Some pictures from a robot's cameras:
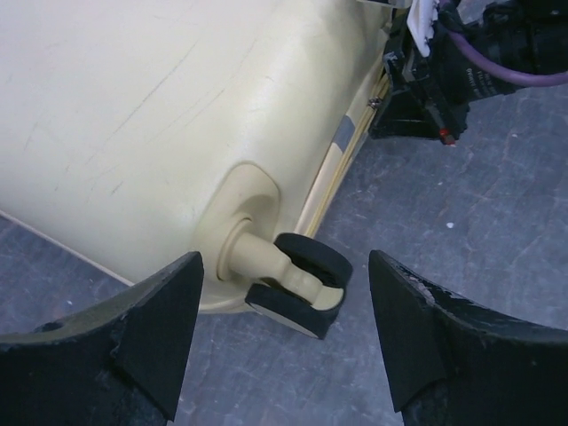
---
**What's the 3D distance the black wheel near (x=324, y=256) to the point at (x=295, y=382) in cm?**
Approximately 20.7 cm

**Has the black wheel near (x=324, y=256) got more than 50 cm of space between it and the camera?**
Nope

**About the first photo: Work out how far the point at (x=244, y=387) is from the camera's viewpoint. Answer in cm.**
Approximately 35.4 cm

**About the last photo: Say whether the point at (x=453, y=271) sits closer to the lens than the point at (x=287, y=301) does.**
Nope

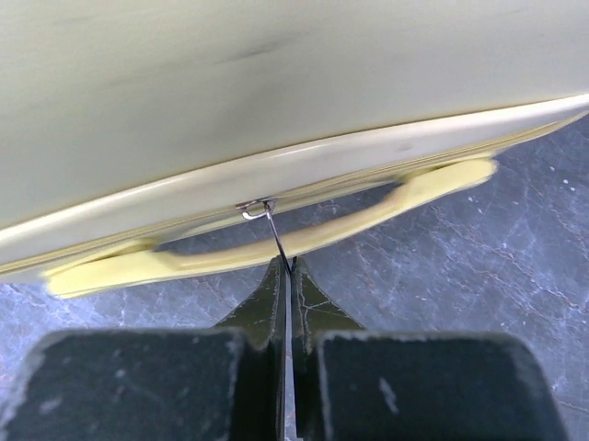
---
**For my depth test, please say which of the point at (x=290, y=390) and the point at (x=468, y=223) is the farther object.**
The point at (x=468, y=223)

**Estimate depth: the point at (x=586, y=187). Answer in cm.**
Approximately 26.9 cm

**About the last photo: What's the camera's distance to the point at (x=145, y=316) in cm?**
Approximately 23.3 cm

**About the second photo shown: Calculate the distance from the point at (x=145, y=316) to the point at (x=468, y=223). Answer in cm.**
Approximately 23.2 cm

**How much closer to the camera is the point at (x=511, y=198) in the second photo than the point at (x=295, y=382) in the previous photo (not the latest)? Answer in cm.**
8.8 cm

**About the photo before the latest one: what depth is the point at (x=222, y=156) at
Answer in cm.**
Approximately 20.1 cm

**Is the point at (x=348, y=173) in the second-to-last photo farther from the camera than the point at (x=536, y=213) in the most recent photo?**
Yep

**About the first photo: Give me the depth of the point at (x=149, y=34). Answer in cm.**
Approximately 24.0 cm

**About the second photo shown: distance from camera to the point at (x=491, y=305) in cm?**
Approximately 24.8 cm

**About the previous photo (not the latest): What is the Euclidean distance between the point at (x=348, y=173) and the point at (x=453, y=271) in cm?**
Approximately 16.8 cm

